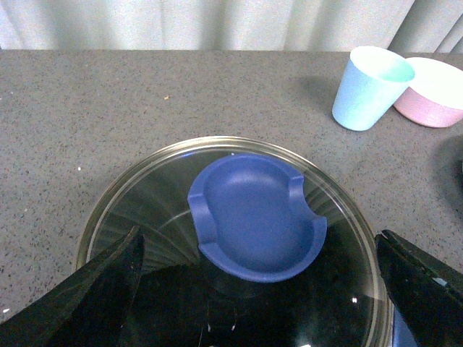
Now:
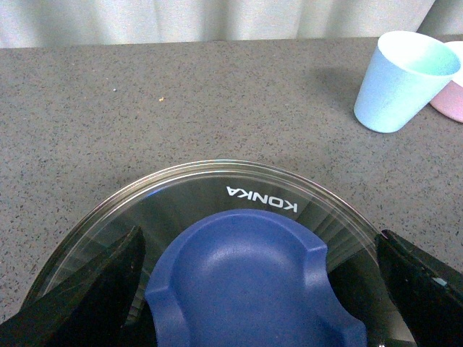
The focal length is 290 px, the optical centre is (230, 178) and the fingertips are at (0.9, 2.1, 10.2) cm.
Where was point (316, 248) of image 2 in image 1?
[297, 177]
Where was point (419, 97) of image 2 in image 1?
[384, 100]
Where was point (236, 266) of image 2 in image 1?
[244, 188]
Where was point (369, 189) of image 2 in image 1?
[343, 175]
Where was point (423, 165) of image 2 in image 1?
[388, 157]
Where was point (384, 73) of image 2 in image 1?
[355, 80]
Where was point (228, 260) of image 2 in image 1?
[238, 185]
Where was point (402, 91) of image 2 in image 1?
[370, 95]
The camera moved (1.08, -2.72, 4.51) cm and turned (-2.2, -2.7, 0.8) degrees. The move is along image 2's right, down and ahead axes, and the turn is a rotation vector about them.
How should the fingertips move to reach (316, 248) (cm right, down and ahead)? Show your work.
Same point in image 1: (297, 177)
Lens distortion: small
With the camera's turn undone = (297, 177) rotated by (2.2, 2.7, -0.8) degrees = (312, 165)
Shift in y = 165 − 248 = -83 px
Pixels from centre = 165 − 178 = -13 px
Depth = (focal length × move down − pixels from centre × move ahead) ÷ shift = (290 × (-2.72) − (-13) × 4.51) ÷ (-83) = (-788.8 − (-58.63)) ÷ (-83) = -730.17 ÷ (-83) = 8.8 cm
Right of the camera = (x − centre x) × depth ÷ focal length = (316 − 230) × 8.8 ÷ 290 = 2.6 cm
Down from the camera = (y − centre y) × depth ÷ focal length = (248 − 178) × 8.8 ÷ 290 = 2.1 cm
Offset = (right, down, depth) − fingertips = (2.6, 2.1, 8.8) − (0.9, 2.1, 10.2) = (1.7, 0.0, -1.4) cm
Between the fingers? yes
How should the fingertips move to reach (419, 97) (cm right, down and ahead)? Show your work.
Same point in image 1: (384, 100)
Lens distortion: small, but the point shifts too little to triangulate reliably
Estimated depth ≈ 26.4 cm
Right of the camera ≈ 17.5 cm
Down from the camera ≈ -7.5 cm
Offset = (right, down, depth) − fingertips = (17.5, -7.5, 26.4) − (0.9, 2.1, 10.2) = (16.6, -9.6, 16.2) cm
Between the fingers? no
